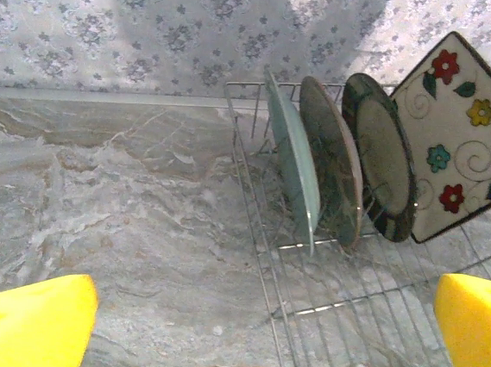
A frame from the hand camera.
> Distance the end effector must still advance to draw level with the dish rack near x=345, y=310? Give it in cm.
Around 24.4 centimetres
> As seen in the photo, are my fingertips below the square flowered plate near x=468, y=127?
Yes
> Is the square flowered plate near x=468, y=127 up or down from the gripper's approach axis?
Down
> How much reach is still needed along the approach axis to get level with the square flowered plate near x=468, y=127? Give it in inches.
Around 13.3 inches
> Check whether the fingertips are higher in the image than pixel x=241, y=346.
Yes
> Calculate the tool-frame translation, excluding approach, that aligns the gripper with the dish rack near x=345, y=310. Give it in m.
Right by 0.105 metres / down by 0.282 metres
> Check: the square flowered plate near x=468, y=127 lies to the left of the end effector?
No
